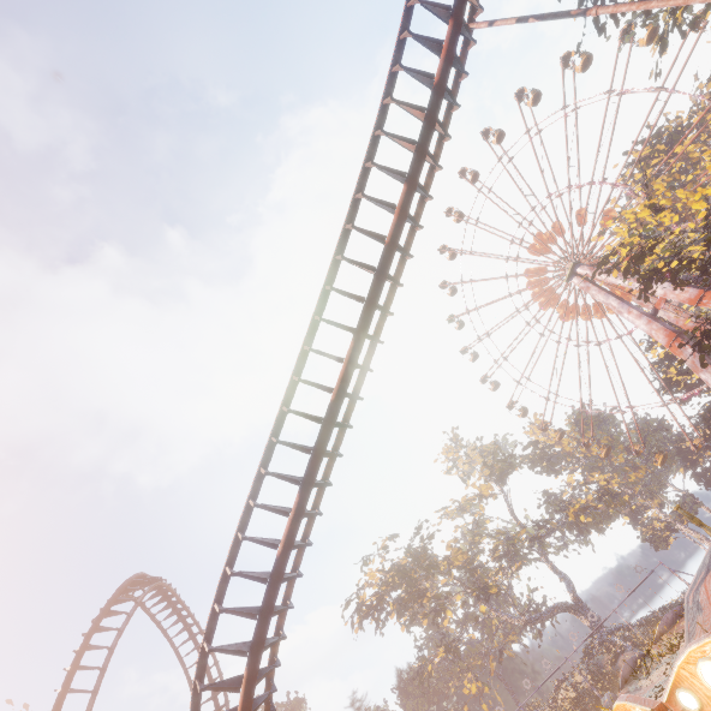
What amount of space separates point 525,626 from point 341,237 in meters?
59.9

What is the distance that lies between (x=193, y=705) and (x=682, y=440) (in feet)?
255

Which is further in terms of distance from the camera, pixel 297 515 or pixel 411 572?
pixel 411 572

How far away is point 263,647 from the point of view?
32.8 feet

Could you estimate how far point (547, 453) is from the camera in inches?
3053

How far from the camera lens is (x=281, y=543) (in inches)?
408

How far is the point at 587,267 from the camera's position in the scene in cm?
4103

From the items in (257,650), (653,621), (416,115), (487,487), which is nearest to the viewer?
(257,650)

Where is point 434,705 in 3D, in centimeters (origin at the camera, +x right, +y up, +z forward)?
(1225, -5487, 6001)

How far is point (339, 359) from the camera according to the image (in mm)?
10742

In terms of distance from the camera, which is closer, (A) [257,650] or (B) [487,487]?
(A) [257,650]

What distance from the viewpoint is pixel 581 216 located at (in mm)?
43378

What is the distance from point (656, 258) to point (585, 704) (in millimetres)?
41784

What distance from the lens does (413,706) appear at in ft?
206

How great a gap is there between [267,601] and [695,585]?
9.38m

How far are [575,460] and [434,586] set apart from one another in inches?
1457

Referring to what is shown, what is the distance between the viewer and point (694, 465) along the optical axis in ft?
197

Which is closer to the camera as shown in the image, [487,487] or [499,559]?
[499,559]

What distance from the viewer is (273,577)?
10177mm

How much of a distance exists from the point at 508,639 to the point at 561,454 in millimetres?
31035

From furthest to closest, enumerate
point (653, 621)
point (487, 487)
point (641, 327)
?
point (487, 487) > point (653, 621) > point (641, 327)

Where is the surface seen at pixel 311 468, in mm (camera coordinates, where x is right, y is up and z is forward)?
(-1217, -3110, 10488)

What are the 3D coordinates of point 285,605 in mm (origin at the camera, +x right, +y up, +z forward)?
(-2037, -7206, 10958)
